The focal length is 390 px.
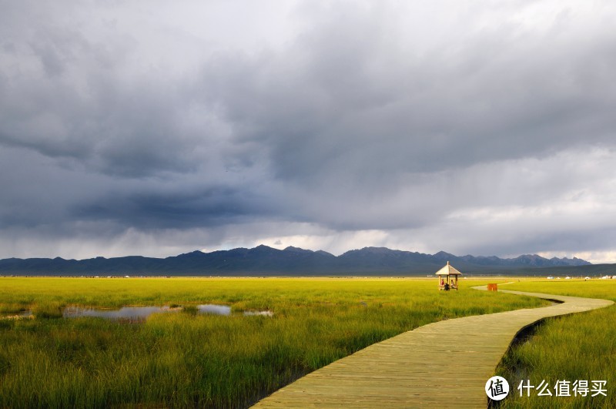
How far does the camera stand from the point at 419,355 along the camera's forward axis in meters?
8.56

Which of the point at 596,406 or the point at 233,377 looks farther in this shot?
the point at 233,377

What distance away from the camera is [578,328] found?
13.5 m

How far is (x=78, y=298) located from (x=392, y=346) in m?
30.8

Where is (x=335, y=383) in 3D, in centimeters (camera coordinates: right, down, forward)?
(45, 296, 644)

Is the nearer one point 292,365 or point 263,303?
point 292,365

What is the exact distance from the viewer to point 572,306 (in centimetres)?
2156

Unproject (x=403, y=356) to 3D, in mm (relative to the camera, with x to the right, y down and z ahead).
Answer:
(2068, 3298, 8453)

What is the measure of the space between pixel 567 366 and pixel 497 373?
5.86ft

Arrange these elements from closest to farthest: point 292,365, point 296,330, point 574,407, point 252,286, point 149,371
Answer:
point 574,407 → point 149,371 → point 292,365 → point 296,330 → point 252,286

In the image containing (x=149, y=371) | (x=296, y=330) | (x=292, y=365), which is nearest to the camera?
(x=149, y=371)

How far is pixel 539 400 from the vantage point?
6477mm

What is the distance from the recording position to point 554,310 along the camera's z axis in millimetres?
19625

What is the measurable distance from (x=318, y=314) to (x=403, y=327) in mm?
4865

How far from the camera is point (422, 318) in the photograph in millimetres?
17719

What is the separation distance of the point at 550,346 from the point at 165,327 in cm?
1243

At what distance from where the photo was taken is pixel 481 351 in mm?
9109

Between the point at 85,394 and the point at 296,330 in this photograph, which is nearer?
the point at 85,394

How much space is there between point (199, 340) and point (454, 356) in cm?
731

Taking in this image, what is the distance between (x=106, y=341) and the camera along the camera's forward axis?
38.0 ft

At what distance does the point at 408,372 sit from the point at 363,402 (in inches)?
76.8

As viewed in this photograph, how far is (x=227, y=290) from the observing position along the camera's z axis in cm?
4547

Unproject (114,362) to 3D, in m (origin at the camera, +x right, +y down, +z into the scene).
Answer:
(-4.41, 3.59, 8.85)
